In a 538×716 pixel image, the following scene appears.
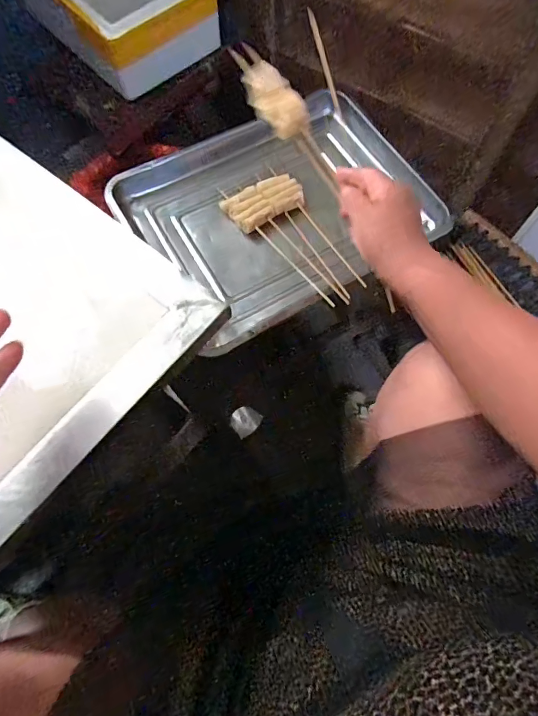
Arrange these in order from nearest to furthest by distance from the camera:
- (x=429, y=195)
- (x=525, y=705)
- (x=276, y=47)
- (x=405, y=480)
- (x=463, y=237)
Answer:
(x=525, y=705)
(x=405, y=480)
(x=429, y=195)
(x=463, y=237)
(x=276, y=47)

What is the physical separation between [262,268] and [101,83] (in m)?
0.469

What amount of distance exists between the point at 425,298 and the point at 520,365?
0.092 meters

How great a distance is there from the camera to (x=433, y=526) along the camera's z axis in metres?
0.396

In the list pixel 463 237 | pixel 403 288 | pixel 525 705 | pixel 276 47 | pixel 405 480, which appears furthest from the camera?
pixel 276 47

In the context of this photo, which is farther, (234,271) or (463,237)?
(463,237)

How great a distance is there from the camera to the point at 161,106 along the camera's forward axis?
818 mm

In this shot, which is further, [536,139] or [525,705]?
[536,139]

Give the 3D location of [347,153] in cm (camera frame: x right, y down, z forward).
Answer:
(13.2, -34.3, 71.0)

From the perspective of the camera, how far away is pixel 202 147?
2.231 feet

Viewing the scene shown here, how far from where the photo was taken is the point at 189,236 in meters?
0.656

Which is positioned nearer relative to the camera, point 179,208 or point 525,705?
point 525,705

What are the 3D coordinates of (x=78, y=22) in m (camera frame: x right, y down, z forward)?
(-0.314, -0.556, 0.701)

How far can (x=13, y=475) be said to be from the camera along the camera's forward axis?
1.104 feet

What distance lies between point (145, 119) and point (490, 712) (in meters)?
0.937

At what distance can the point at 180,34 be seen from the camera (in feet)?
2.536

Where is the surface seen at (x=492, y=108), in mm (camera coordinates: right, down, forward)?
(378, -422, 717)

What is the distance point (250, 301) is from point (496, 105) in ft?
1.768

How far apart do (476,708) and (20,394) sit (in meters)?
0.453

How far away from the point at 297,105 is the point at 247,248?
236 mm

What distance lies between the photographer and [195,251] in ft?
2.126

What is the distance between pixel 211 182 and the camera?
69.5 cm

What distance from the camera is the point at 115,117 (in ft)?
2.568
